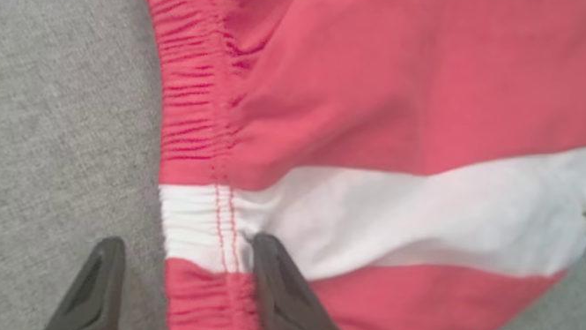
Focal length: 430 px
the spot at (275, 106) depth value - 0.109 m
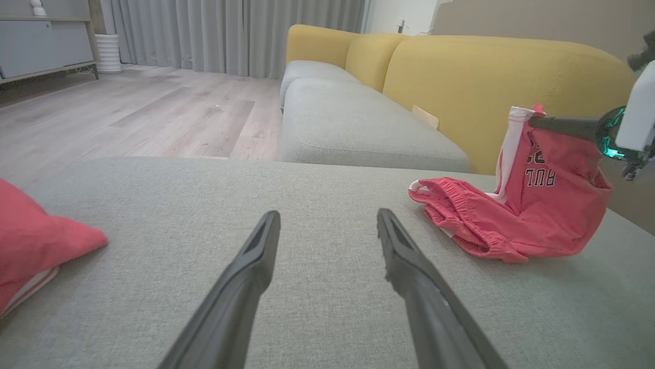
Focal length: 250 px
the garment at (512, 214) depth value - 0.281 m
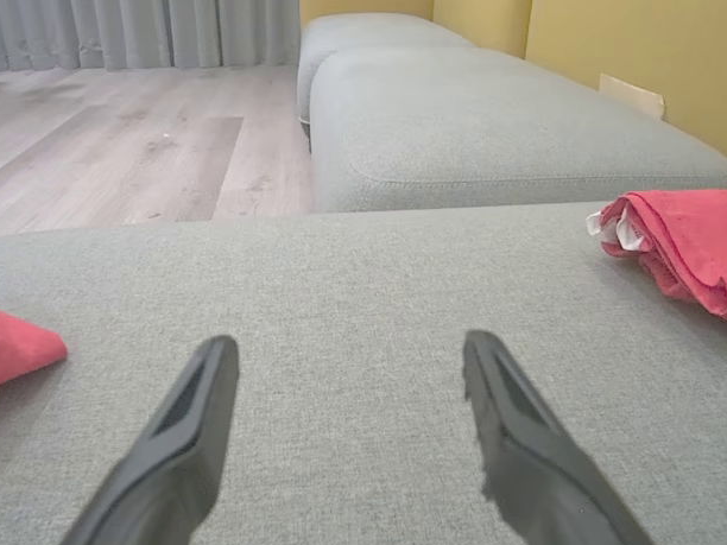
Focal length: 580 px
the spot at (303, 507) depth value - 0.229 m
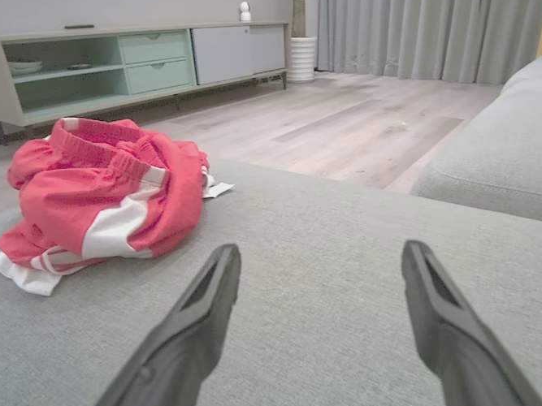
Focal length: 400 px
the low media cabinet at (119, 64) depth value - 2.184 m
